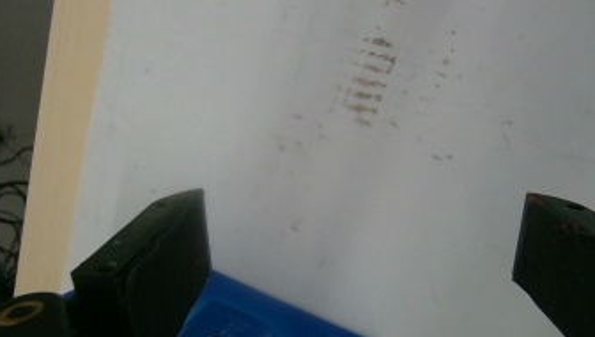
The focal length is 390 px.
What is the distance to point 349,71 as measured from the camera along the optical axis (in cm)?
34.1

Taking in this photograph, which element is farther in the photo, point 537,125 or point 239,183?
point 239,183

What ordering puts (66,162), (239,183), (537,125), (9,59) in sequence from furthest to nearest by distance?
(9,59), (66,162), (239,183), (537,125)

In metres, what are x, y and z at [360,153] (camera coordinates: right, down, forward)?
(0.057, -0.013, 0.347)

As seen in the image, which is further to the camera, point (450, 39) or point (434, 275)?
point (434, 275)

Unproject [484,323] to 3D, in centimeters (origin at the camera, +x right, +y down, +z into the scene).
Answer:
(17.1, 14.2, 33.4)

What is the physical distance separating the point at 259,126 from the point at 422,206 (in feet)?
0.552

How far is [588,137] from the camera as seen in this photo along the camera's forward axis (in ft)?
0.965

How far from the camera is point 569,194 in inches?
11.93

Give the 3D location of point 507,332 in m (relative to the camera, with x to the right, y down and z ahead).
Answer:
(0.191, 0.149, 0.330)

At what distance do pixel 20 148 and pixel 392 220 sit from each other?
4.948ft

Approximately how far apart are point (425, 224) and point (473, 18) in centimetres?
17.7

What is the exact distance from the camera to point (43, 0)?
1311 millimetres

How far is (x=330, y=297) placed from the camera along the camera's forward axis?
0.372 m

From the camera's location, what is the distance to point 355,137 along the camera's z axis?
0.346 m

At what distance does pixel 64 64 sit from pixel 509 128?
1.492 ft

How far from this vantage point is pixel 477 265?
33.0 centimetres

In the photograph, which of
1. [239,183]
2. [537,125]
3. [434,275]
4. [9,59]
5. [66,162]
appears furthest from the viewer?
[9,59]

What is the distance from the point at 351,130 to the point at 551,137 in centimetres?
16.6

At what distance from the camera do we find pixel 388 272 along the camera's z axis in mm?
353

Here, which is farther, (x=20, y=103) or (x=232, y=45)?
(x=20, y=103)

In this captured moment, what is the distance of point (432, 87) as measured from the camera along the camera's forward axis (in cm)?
32.3

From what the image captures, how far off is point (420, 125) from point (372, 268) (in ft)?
0.459
